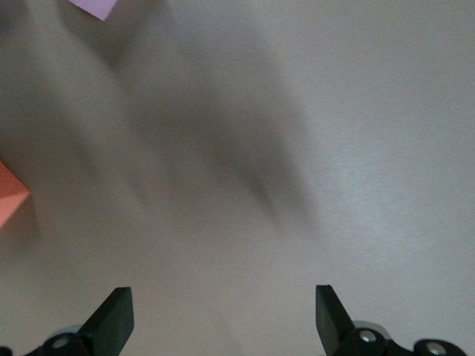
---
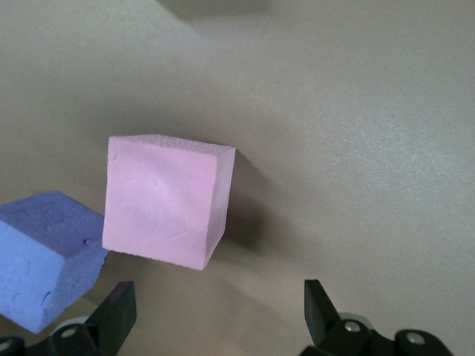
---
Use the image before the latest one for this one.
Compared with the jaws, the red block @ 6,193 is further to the left in the image.
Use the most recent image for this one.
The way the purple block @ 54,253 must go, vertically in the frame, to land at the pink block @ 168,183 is up.
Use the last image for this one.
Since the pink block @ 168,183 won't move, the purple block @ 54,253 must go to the right in the image to meet it.
